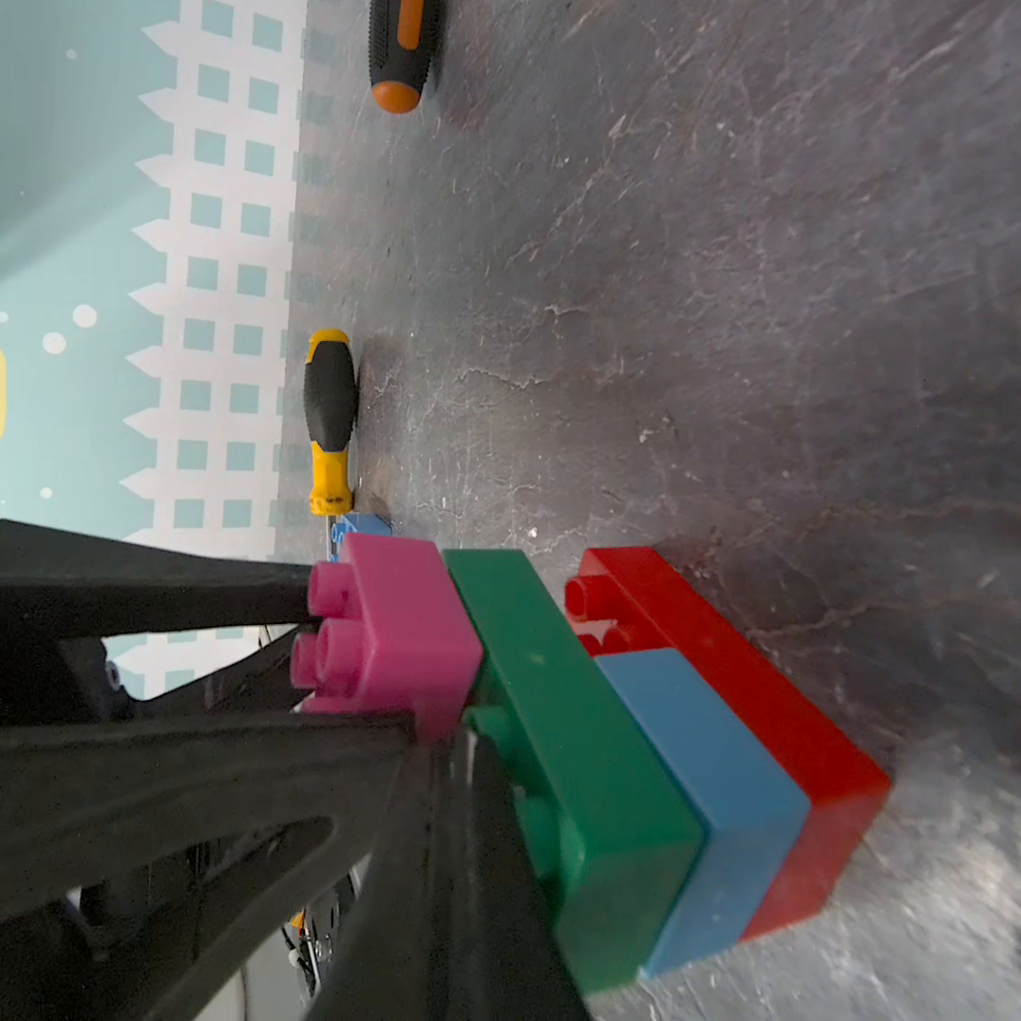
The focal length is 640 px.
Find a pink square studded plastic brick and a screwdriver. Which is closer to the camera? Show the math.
Pink square studded plastic brick: at (394, 651), depth: about 10.3 cm
Screwdriver: at (331, 389), depth: about 38.6 cm
Depths: 10.3 < 38.6
Closer to the camera: pink square studded plastic brick
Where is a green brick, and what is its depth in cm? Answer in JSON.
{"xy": [610, 824], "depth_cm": 8.1}
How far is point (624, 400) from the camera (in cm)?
16.5
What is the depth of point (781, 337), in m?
0.124
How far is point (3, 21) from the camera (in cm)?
58.3
